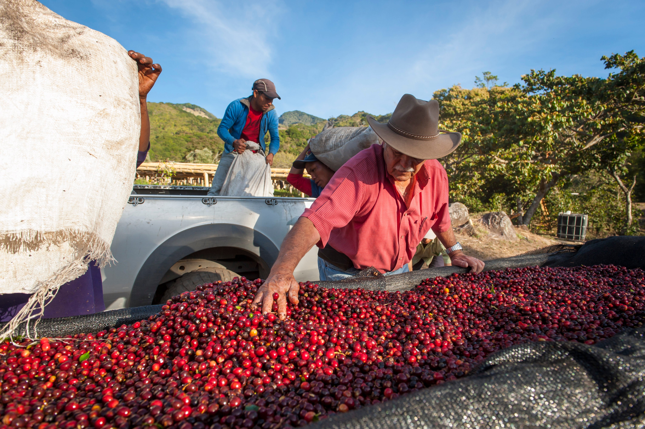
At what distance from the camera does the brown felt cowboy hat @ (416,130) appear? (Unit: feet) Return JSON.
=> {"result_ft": 5}
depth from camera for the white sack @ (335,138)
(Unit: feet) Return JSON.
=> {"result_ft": 7}
